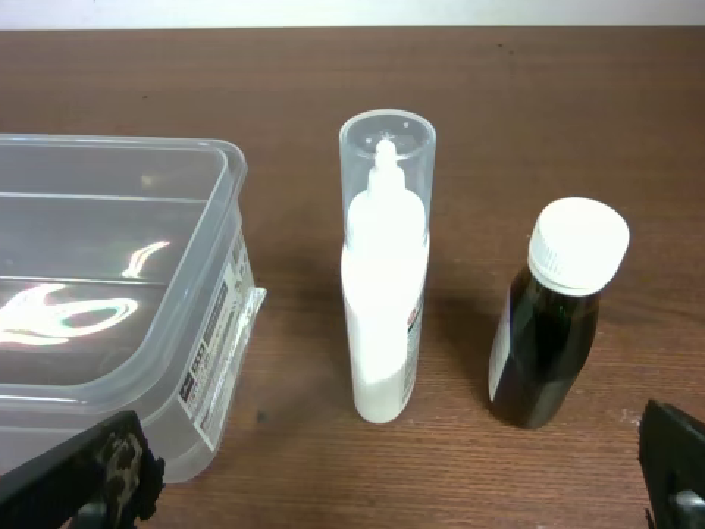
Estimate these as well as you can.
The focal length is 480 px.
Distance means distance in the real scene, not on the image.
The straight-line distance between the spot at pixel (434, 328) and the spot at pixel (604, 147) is 232 mm.
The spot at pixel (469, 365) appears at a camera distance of 247 mm.
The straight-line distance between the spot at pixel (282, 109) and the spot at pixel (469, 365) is 301 mm.
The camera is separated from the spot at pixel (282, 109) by 440 mm.
